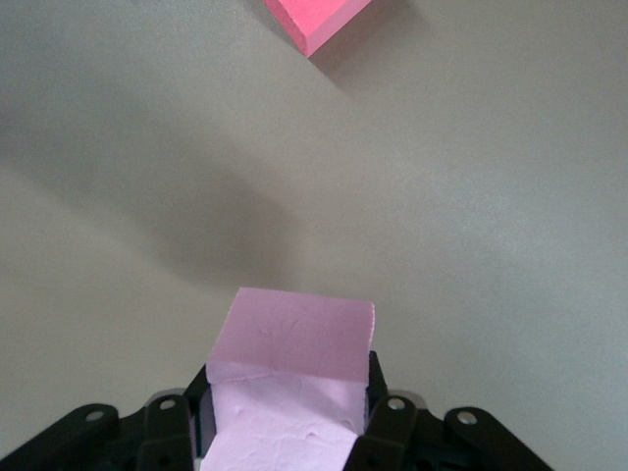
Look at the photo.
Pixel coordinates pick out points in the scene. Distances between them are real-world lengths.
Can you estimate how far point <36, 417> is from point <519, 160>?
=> 41.7 centimetres
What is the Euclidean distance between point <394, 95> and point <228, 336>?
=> 17.6 centimetres
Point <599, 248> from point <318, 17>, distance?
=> 24.6 centimetres
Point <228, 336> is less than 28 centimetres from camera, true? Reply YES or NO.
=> YES
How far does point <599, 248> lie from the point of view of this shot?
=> 26.7 centimetres
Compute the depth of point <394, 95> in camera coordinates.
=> 23.6 centimetres
